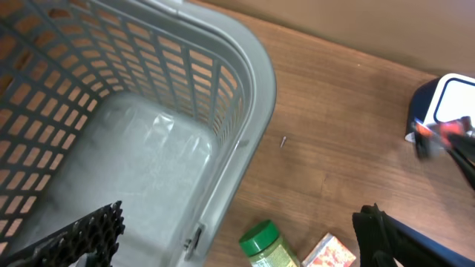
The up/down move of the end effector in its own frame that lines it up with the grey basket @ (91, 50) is 3.1 cm up.
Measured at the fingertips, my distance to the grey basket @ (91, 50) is 34.0 cm.
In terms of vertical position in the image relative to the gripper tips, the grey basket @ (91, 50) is further up.
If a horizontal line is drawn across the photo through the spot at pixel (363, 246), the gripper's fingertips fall above it.
